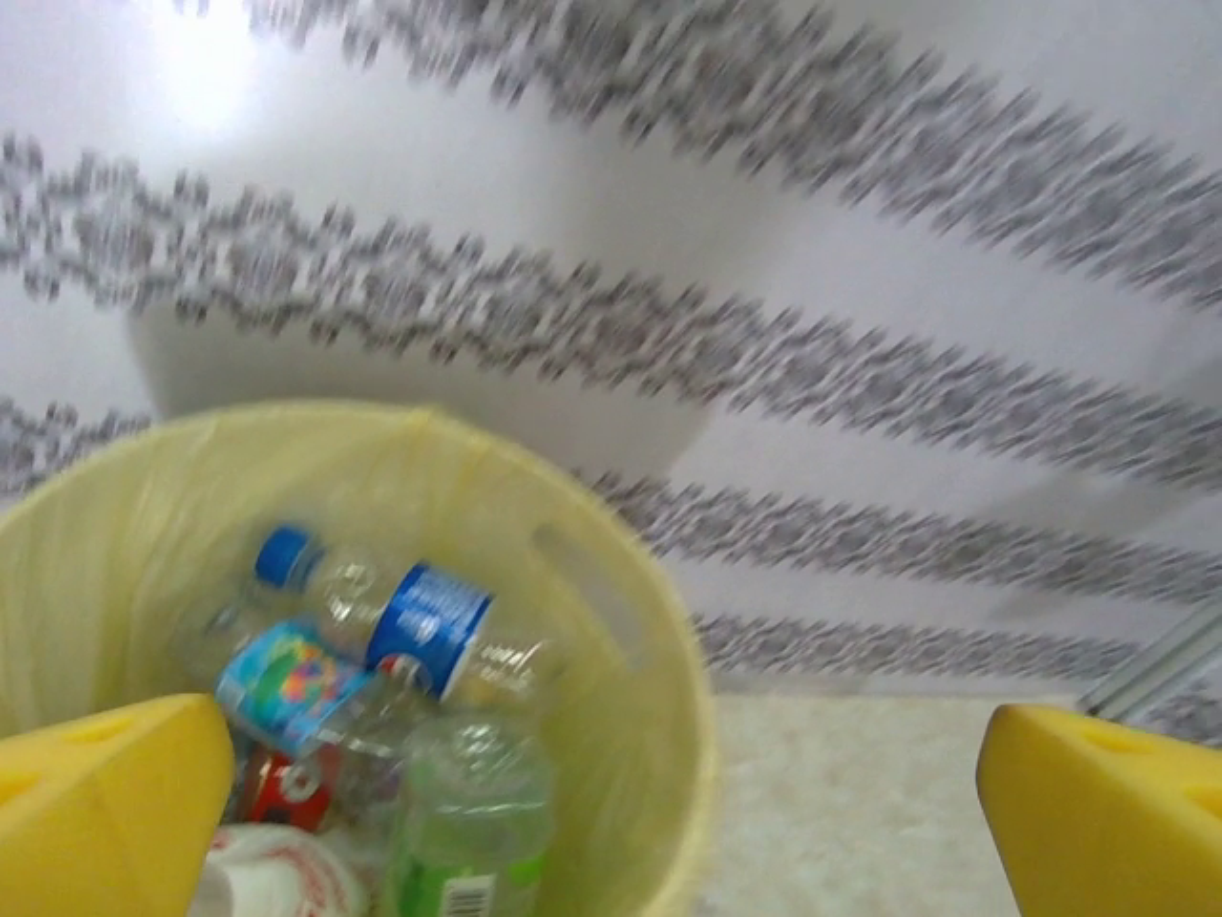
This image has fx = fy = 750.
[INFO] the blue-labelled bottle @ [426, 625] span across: 5.4cm
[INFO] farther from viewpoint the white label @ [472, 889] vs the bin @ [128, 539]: the bin
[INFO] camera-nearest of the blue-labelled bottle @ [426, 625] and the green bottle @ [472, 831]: the green bottle
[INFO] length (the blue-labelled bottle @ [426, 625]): 15.6cm
